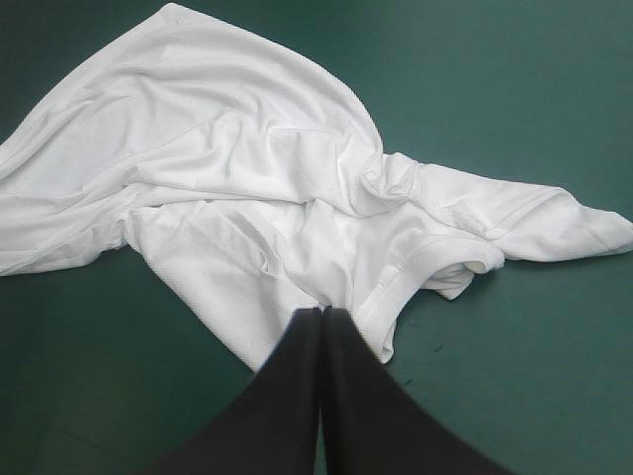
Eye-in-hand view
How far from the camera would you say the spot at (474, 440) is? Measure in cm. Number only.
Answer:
34.0
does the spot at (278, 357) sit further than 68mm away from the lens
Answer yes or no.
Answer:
yes
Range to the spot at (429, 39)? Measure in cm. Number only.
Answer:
48.9
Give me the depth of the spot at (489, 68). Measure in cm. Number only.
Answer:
46.3
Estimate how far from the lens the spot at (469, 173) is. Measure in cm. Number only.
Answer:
41.5
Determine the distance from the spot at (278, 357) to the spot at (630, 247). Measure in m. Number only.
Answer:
0.364
